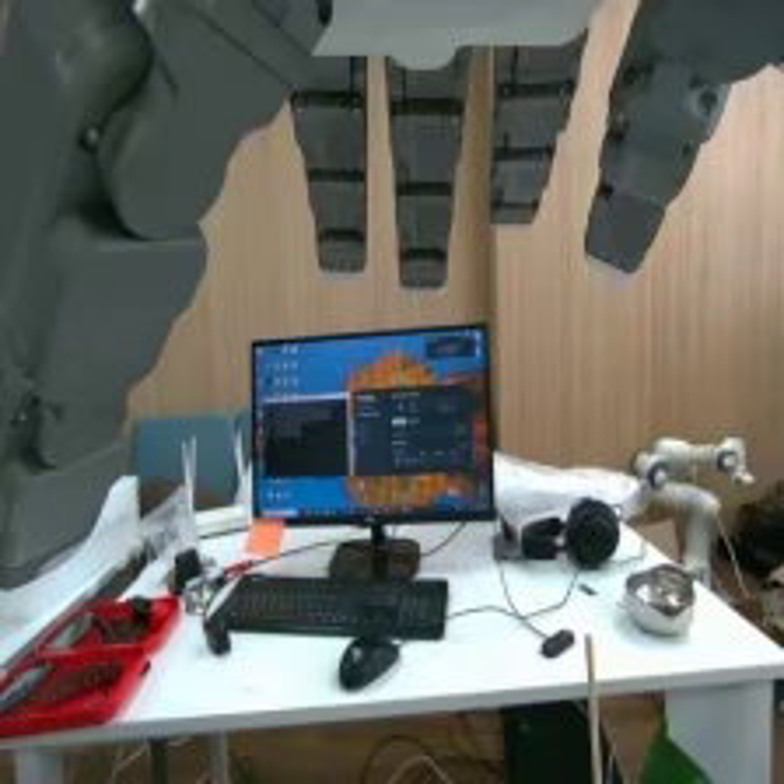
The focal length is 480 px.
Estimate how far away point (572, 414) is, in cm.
262.3
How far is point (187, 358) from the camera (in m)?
2.78
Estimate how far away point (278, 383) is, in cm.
111.1
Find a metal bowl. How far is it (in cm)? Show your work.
Location: (659, 600)
Endpoints: (628, 600), (694, 600)
Apparent size = 694 − 628 = 66 px
Actual size ≈ 10.8 cm
Depth = focal length × actual size / apparent size = 480 × 10.8 / 66 = 78.5 cm
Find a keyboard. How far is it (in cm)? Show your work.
Location: (274, 607)
Endpoints: (225, 603), (446, 611)
Apparent size = √((446 − 225)² + (611 − 603)²) = 221 px
Actual size ≈ 43.5 cm
Depth = focal length × actual size / apparent size = 480 × 43.5 / 221 = 94.5 cm
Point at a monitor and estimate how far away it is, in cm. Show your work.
Location: (376, 432)
Endpoints: (255, 444), (492, 434)
Apparent size = √((492 − 255)² + (444 − 434)²) = 237 px
Actual size ≈ 54.2 cm
Depth = focal length × actual size / apparent size = 480 × 54.2 / 237 = 109.8 cm
